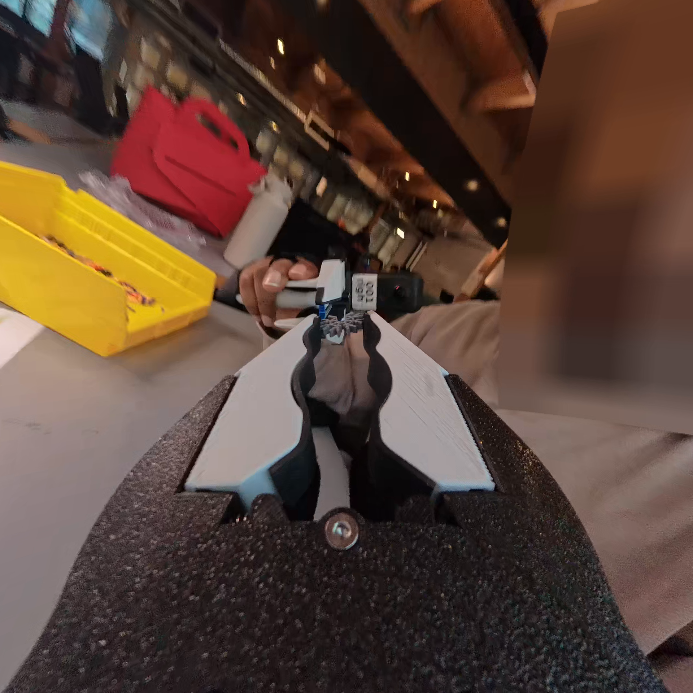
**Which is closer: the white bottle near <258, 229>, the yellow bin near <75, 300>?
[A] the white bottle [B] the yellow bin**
B

